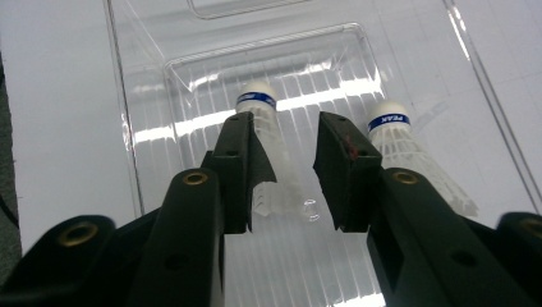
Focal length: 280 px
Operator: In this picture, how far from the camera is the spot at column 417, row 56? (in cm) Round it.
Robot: 21
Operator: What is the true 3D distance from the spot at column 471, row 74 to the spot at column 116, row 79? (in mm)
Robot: 263
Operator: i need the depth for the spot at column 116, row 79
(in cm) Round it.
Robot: 20
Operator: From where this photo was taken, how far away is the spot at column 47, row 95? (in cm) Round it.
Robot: 19
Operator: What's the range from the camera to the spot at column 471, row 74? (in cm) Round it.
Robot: 21
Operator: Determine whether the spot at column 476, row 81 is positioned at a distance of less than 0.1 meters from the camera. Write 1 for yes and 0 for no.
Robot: 0
